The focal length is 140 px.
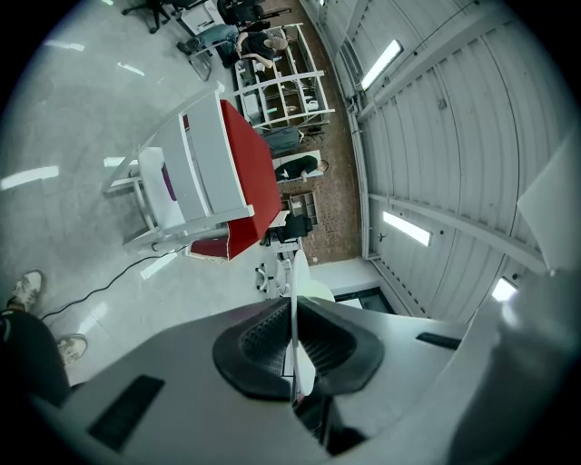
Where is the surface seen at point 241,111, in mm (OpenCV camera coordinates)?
(-896, -2351, 2102)

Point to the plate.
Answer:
(297,273)

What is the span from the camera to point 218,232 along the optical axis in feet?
1.739

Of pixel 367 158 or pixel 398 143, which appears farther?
pixel 367 158

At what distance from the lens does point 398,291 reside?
6.763ft

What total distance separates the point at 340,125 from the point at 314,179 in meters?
1.350

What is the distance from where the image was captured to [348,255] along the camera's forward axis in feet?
11.241

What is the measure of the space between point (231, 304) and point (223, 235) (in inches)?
40.28

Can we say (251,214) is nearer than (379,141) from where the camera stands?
Yes

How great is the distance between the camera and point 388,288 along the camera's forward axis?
229.9cm

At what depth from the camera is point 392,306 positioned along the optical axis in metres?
2.114

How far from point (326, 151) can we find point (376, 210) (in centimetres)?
173.4

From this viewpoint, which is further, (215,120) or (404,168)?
(404,168)

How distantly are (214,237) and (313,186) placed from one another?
2.769 metres

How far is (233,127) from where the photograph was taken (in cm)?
40.1

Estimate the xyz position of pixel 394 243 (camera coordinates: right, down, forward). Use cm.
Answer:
(210.8, 24.6, 232.0)

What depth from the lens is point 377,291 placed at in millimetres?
2678

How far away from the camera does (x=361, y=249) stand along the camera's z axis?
3.351m
